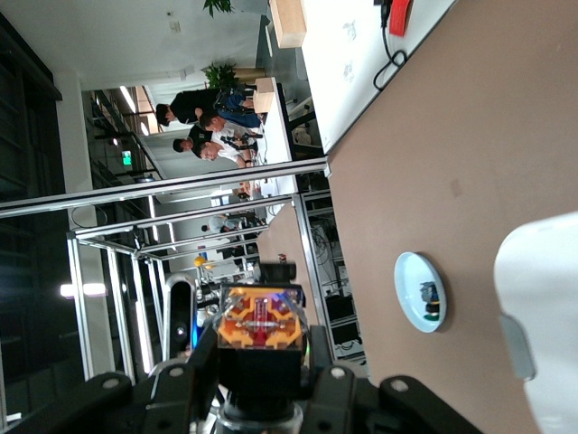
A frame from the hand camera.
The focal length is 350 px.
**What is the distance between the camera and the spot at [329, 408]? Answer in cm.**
9.4 cm

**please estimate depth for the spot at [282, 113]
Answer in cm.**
207.3 cm

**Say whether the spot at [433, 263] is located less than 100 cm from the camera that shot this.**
yes

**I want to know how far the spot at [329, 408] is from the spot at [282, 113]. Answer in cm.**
209.1 cm

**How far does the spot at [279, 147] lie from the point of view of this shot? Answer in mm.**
2203 mm

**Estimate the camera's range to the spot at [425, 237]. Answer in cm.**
76.8 cm

